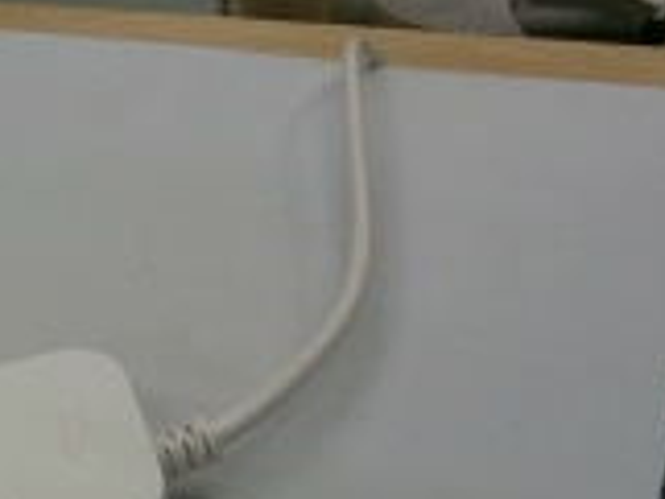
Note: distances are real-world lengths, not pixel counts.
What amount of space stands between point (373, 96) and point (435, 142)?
53 mm

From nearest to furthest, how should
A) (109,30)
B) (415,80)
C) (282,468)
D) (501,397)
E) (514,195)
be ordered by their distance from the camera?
1. (282,468)
2. (501,397)
3. (514,195)
4. (415,80)
5. (109,30)

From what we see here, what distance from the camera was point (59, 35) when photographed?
0.548 metres

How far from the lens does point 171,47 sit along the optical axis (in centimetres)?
48.9

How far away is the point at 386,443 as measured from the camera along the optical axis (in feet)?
0.814

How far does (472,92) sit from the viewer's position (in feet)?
1.418

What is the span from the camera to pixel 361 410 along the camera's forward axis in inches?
10.19

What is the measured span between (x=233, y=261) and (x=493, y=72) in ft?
0.740

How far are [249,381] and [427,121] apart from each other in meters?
0.183

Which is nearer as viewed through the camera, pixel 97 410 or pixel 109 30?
pixel 97 410

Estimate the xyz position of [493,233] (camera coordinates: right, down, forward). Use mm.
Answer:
(55, -5, 338)

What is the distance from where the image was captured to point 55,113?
16.66 inches

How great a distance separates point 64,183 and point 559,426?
0.216m

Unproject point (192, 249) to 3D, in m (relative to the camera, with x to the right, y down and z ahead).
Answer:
(-0.051, 0.000, 0.325)

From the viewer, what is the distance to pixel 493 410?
261mm

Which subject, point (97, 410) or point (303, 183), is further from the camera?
point (303, 183)

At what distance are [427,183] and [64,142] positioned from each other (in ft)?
0.524

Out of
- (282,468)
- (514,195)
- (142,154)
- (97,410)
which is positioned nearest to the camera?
(97,410)

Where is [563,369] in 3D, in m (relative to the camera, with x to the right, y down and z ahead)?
(0.065, 0.035, 0.277)

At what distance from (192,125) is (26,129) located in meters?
0.078

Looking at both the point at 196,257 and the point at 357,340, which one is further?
the point at 196,257

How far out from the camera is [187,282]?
0.308 metres

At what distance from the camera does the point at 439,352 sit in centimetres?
28.1
